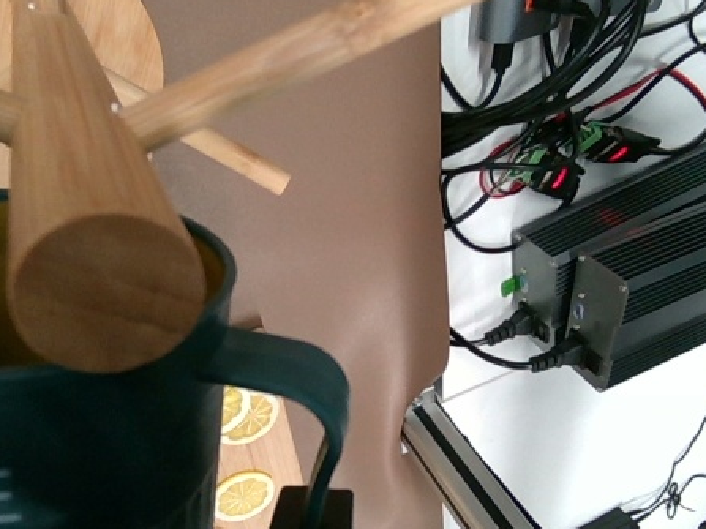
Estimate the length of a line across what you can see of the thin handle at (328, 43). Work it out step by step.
Physical size ≈ 1.1 cm
Endpoints: (316, 16), (338, 65)
Size in pixels = √((338 − 316)² + (65 − 16)²) = 54 px
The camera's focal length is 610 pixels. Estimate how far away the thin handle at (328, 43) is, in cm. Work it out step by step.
Depth = focal length × physical size / size in pixels = 610 × 1.1 / 54 = 12.4 cm
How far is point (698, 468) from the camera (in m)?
1.050
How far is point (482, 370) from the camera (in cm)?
63.4
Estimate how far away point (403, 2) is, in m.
0.126
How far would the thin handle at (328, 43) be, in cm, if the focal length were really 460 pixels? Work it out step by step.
Depth = focal length × physical size / size in pixels = 460 × 1.1 / 54 = 9.4 cm
